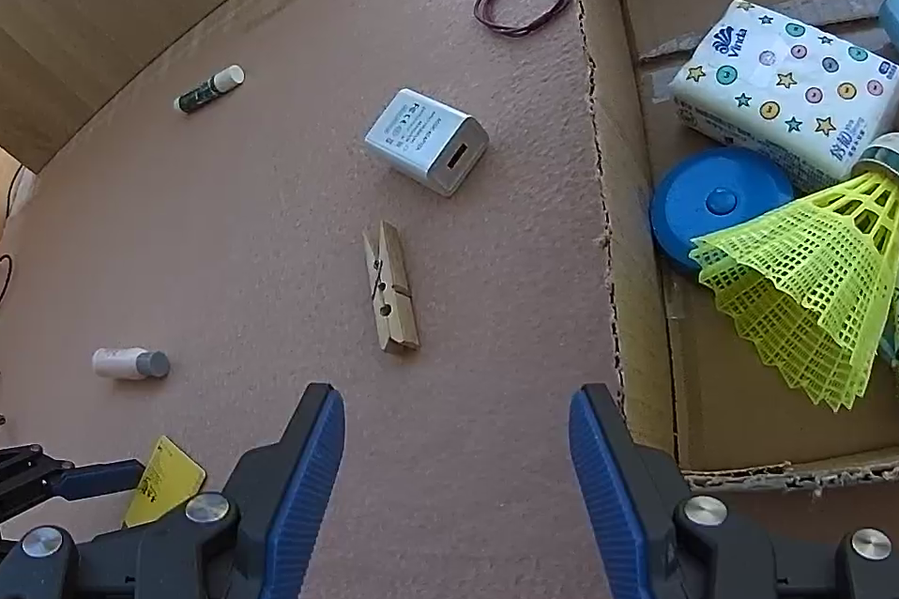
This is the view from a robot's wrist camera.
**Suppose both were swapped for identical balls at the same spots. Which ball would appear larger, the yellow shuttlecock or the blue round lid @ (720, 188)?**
the yellow shuttlecock

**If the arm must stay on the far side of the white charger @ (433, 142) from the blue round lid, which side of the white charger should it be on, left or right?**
left

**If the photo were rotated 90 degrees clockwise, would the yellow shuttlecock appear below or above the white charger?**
below

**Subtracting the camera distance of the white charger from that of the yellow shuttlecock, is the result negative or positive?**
negative

